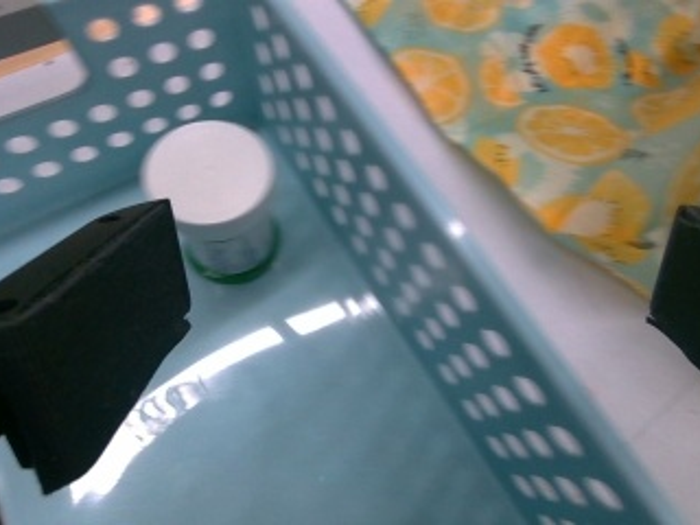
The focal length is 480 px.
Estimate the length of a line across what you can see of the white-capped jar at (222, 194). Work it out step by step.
Physical size: about 6.0 cm
Edges: (179, 128), (266, 262)
Size in the image = sqrt((266 - 179)^2 + (262 - 128)^2) = 160 px
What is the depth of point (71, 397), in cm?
6.2
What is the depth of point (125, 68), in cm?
17.0
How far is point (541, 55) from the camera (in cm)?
26.1
